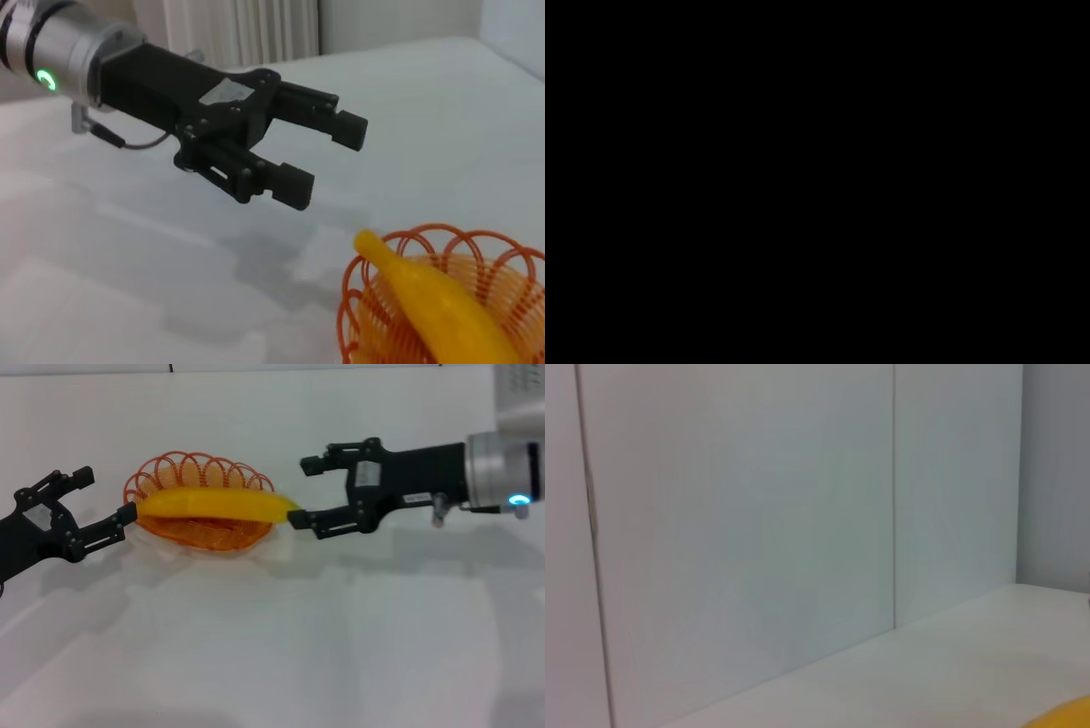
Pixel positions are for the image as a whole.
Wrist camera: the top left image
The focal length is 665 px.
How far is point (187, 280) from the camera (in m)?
0.434
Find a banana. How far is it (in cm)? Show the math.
Position in the image: (442, 304)
Edge pixels: (410, 320), (459, 283)
Size in the image = √((459 - 410)² + (320 - 283)²) = 61 px
Real size ≈ 3.3 cm
Depth = focal length · real size / size in the image = 665 · 3.3 / 61 = 36.0 cm
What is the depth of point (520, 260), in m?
0.436
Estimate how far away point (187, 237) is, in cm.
47.3
